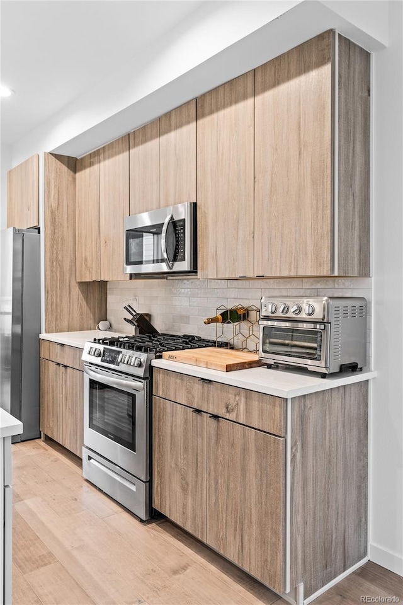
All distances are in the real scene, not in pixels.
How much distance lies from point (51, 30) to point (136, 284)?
1.96 metres

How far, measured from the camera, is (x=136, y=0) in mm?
2330

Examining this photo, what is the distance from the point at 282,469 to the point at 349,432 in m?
0.45

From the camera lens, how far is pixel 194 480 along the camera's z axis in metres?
2.29

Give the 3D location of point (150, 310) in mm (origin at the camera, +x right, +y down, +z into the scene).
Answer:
(-411, 64, 3795)

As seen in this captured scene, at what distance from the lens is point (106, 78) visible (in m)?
3.18

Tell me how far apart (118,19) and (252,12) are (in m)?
0.86

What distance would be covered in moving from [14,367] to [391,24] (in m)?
3.51

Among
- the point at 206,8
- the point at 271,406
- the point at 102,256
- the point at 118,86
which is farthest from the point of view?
the point at 102,256

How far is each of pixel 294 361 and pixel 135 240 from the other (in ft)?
5.22

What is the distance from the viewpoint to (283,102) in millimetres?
2209

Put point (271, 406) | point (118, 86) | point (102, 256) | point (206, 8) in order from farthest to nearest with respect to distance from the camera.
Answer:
point (102, 256) > point (118, 86) > point (206, 8) > point (271, 406)

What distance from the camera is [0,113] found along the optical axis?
12.8ft

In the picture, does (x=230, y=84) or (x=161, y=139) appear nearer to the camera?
(x=230, y=84)

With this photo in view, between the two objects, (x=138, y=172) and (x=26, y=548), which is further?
(x=138, y=172)

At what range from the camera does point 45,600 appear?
1947 millimetres

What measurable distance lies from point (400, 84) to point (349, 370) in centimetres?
132

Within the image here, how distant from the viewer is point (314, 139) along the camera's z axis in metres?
2.06

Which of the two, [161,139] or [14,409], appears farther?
[14,409]

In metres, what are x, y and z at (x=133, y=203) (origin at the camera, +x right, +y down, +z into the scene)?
(-0.49, -0.70, 3.33)

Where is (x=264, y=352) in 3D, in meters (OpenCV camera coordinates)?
(0.31, 0.25, 2.30)

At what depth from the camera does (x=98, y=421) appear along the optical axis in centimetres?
303

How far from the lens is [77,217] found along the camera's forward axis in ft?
13.5
